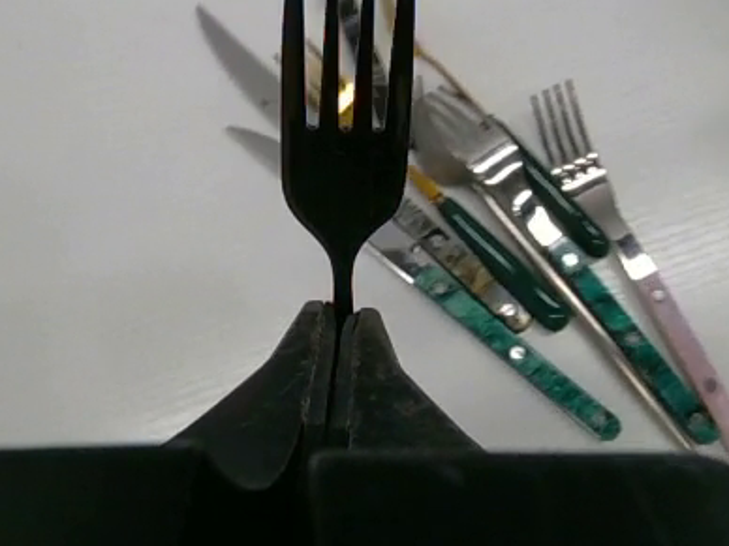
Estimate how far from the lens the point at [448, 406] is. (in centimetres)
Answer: 34.0
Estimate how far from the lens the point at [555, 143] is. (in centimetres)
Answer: 36.0
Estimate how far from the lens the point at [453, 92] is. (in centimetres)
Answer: 36.5
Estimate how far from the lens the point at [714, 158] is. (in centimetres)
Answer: 36.2
